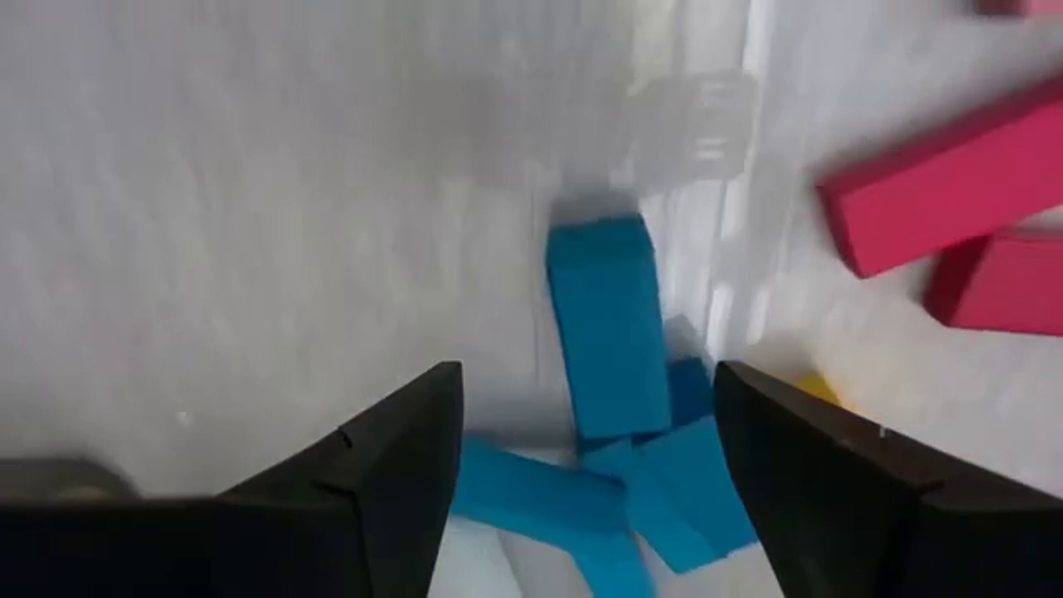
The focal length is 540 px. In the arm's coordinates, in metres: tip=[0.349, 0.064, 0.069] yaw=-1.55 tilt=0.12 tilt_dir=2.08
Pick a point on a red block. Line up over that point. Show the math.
Red block: pixel (969, 180)
Going straight down, the gripper lands at: (588, 301)
Error right in the picture: about 0.099 m
Error up in the picture: about 0.033 m
Picture right, in the arm's axes = (cos(yaw), sin(yaw)) = (cos(-1.55), sin(-1.55)) = (0.021, -1.000)
Picture up, in the arm's axes = (-sin(yaw), cos(yaw)) = (1.000, 0.021)
Move = error right * picture right + error up * picture up = 0.099 * (0.021, -1.000) + 0.033 * (1.000, 0.021) = (0.035, -0.098) m
Goal = tip + move = (0.349, 0.064) + (0.035, -0.098) = (0.384, -0.034) m
Length of the move = sqrt(0.035^2 + (-0.098)^2) = 0.104 m
Lined up already (within 0.02 m)? 0.104 >= 0.02, so no
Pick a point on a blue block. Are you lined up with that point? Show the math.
Blue block: pixel (600, 254)
Going straight down, the gripper lands at: (588, 301)
Error right in the picture: about 0.002 m
Error up in the picture: about 0.013 m
Picture right, in the arm's axes = (cos(yaw), sin(yaw)) = (cos(-1.55), sin(-1.55)) = (0.021, -1.000)
Picture up, in the arm's axes = (-sin(yaw), cos(yaw)) = (1.000, 0.021)
Move = error right * picture right + error up * picture up = 0.002 * (0.021, -1.000) + 0.013 * (1.000, 0.021) = (0.013, -0.002) m
Goal = tip + move = (0.349, 0.064) + (0.013, -0.002) = (0.362, 0.062) m
Length of the move = sqrt(0.013^2 + (-0.002)^2) = 0.013 m
Lined up (within 0.02 m)? 0.013 < 0.02, so yes
